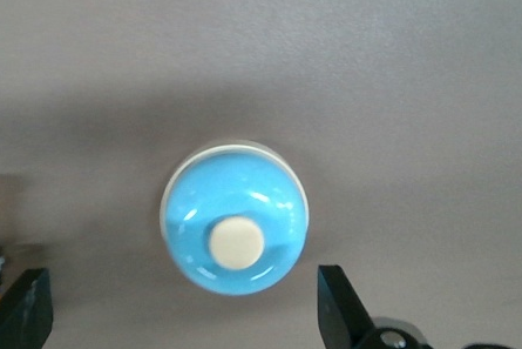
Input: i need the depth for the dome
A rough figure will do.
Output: ~17 cm
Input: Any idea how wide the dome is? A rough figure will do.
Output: ~6 cm
